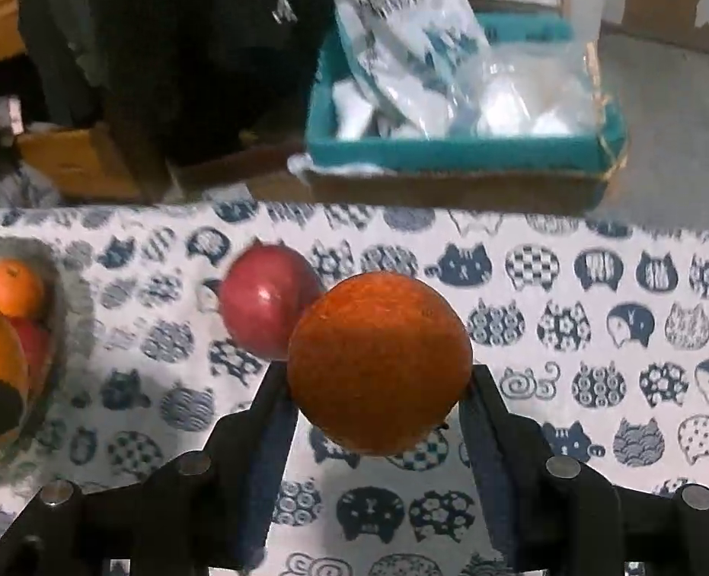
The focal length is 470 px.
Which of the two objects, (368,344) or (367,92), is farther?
(367,92)

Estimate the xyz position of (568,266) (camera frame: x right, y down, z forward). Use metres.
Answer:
(0.159, -0.015, 0.325)

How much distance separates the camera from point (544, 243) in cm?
33.2

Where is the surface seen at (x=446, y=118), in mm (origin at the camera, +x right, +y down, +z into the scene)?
(103, -192, 501)

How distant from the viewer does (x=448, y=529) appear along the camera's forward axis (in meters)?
0.254

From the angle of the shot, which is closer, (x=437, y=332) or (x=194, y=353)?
(x=437, y=332)

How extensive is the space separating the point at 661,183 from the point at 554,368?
0.831 meters

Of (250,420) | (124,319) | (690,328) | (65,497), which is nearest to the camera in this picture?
(65,497)

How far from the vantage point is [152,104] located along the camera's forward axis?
558mm

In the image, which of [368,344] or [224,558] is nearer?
[224,558]

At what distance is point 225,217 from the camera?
1.247 ft

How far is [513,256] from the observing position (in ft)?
1.094

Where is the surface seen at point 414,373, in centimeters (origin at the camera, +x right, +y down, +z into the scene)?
(1.3, 1.8, 9.8)

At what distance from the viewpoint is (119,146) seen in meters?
0.805

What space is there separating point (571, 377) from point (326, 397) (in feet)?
0.822

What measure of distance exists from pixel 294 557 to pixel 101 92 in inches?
26.58

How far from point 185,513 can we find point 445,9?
611mm

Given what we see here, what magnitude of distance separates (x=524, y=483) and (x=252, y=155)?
79.8cm

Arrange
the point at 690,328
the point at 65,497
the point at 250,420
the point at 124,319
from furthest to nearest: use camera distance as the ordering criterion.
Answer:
the point at 124,319 > the point at 690,328 > the point at 250,420 > the point at 65,497

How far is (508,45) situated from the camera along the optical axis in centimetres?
43.3

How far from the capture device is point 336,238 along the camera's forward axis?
359 mm

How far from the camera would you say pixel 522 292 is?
1.072ft

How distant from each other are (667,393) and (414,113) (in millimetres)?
385
